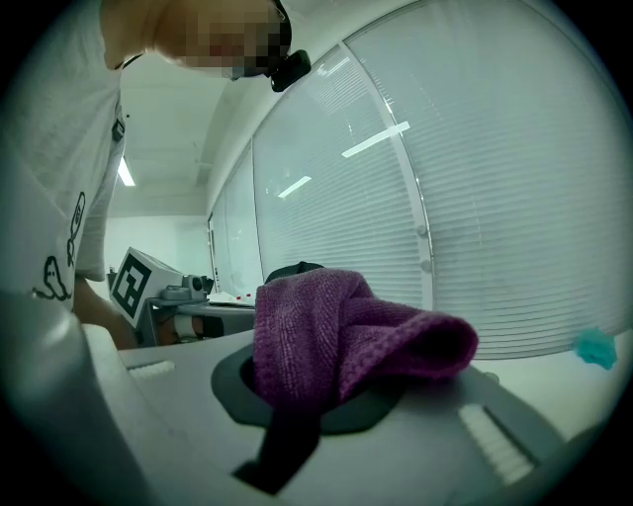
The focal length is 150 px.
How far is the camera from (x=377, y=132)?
0.477m

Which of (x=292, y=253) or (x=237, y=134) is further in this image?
(x=237, y=134)

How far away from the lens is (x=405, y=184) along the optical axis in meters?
0.445

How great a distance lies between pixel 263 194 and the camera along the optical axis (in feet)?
3.683

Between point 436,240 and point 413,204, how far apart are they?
138mm

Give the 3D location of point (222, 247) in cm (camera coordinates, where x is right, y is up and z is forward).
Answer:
(-156.3, 1.2, 227.7)

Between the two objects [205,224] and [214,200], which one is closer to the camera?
[214,200]

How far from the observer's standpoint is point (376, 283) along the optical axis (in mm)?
555

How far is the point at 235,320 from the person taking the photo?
11.2cm

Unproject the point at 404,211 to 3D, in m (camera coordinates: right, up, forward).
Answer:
(0.305, 0.125, 0.461)

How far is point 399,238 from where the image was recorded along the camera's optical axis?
0.483 m

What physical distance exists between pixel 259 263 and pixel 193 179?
3651 millimetres

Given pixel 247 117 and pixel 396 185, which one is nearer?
pixel 396 185

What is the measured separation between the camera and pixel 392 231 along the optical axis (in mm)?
498

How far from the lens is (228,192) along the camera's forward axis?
6.084 feet

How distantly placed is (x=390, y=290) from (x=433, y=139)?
0.550 meters

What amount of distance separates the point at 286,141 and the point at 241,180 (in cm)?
85.3
